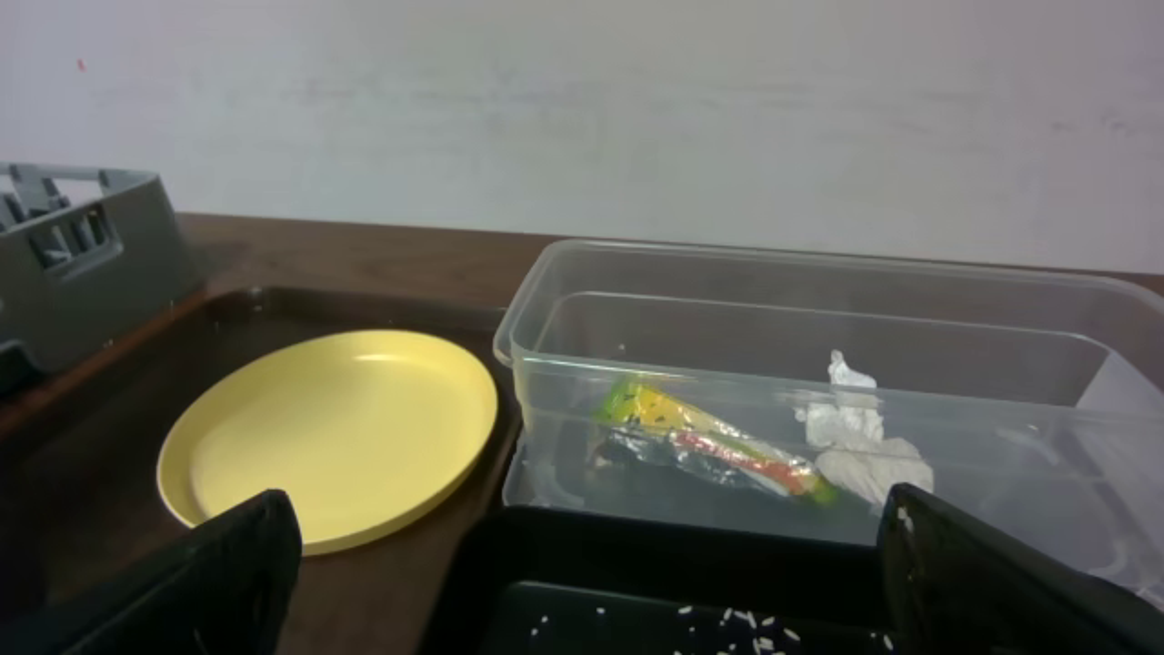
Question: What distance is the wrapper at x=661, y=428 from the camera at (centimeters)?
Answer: 27.8 centimeters

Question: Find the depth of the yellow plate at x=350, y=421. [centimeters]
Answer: 36.5 centimeters

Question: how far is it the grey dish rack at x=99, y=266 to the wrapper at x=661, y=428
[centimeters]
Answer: 45.3 centimeters

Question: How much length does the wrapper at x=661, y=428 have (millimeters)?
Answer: 110 millimeters

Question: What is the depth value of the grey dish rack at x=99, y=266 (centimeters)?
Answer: 45.1 centimeters

